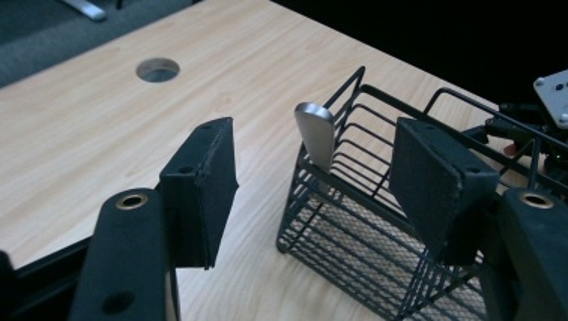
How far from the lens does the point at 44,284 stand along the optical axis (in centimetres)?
6.4

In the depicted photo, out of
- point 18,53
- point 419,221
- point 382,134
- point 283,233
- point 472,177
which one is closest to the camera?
point 472,177

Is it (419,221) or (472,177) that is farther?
(419,221)

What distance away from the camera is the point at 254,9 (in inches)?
20.17

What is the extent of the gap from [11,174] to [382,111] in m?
0.378

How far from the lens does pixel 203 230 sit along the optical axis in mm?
80

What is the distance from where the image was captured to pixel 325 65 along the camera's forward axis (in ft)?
1.440

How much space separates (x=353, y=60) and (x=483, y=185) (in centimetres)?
41.2

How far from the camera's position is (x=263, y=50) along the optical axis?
1.458 ft

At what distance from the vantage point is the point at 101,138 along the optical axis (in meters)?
0.320

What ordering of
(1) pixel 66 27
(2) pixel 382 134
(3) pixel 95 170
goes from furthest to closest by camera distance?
(1) pixel 66 27 > (2) pixel 382 134 > (3) pixel 95 170

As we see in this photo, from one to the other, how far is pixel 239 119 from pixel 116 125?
0.406 ft

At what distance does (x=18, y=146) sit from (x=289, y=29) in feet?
1.188

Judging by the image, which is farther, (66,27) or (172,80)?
(66,27)

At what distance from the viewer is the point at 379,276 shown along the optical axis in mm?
262

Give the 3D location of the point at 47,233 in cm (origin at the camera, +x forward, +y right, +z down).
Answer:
(25.7, -18.2, 5.6)

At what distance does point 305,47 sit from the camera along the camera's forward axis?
18.17 inches

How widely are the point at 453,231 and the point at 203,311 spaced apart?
0.205 meters

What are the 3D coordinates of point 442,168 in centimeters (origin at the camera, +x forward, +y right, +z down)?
(8.0, 4.0, 0.2)

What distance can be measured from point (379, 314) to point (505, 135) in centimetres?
21.8

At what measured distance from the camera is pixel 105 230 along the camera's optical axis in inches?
2.49

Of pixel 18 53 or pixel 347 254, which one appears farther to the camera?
pixel 18 53

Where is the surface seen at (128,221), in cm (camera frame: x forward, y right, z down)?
(6.6, -3.1, 1.2)
